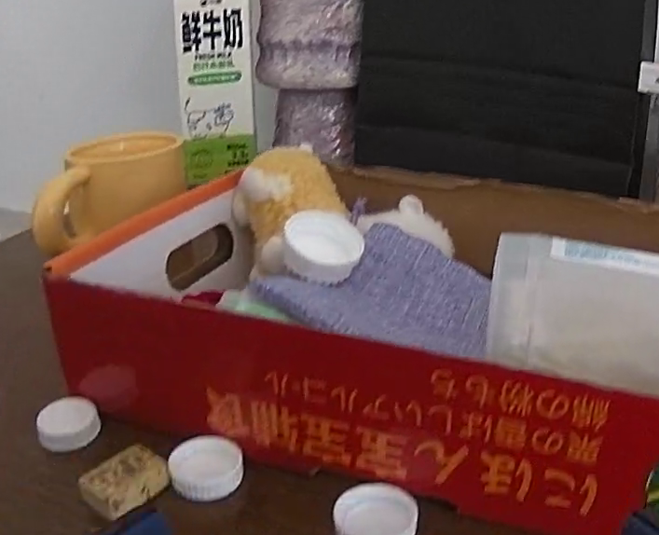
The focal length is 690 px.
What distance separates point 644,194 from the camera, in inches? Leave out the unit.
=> 22.0
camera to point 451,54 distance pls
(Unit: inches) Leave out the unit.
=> 22.9
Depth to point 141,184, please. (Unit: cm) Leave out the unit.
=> 49.1
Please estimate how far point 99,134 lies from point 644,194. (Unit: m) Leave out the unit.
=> 0.775
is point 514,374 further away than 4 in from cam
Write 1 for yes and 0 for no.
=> 1
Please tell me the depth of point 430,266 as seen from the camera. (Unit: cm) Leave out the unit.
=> 37.3
